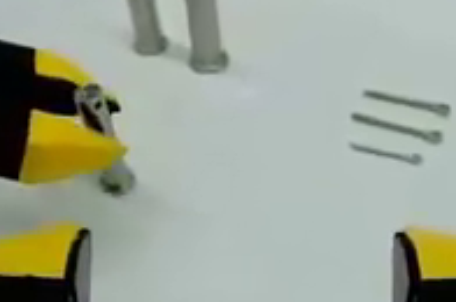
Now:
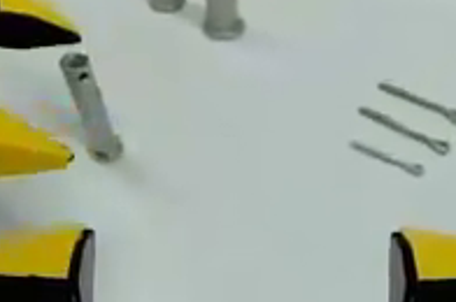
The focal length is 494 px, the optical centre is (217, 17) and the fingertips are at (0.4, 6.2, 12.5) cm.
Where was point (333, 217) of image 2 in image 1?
[332, 224]
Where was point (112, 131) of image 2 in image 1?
[125, 164]
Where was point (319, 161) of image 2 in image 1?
[316, 169]
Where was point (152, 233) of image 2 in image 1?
[159, 258]
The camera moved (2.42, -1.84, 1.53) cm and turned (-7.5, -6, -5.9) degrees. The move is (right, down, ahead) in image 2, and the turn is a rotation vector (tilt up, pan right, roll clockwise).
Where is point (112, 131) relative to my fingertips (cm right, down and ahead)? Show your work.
Same point in image 1: (125, 164)
Lens distortion: small
With the camera's turn undone = (125, 164) rotated by (7.5, 6, 5.9) degrees = (169, 87)
Parallax in x = 169 - 112 = 57 px
Pixels from centre = 169 - 217 = -48 px
Depth = (focal length × move right - pixels from centre × move ahead) / parallax = (494 × 2.42 - (-48) × 1.53) / 57 = (1195.48 - (-73.44)) / 57 = 1268.92 / 57 = 22.3 cm
Right of the camera ≈ -4.9 cm
Down from the camera ≈ 5.3 cm
Offset = (right, down, depth) - fingertips = (-4.9, 5.3, 22.3) - (0.4, 6.2, 12.5) = (-5.3, -0.9, 9.8) cm
Between the fingers? no
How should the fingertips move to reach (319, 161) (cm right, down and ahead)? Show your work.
Same point in image 1: (316, 169)
Lens distortion: small
With the camera's turn undone = (316, 169) rotated by (7.5, 6, 5.9) degrees = (354, 115)
Parallax in y = 115 - 161 = -46 px
Pixels from centre = 115 - 17 = 98 px
Depth = (focal length × move down - pixels from centre × move ahead) / parallax = (494 × (-1.84) - 98 × 1.53) / (-46) = (-908.96 - 149.94) / (-46) = -1058.9 / (-46) = 23.0 cm
Right of the camera ≈ 5.0 cm
Down from the camera ≈ 7.0 cm
Offset = (right, down, depth) - fingertips = (5.0, 7.0, 23.0) - (0.4, 6.2, 12.5) = (4.6, 0.8, 10.5) cm
Between the fingers? no
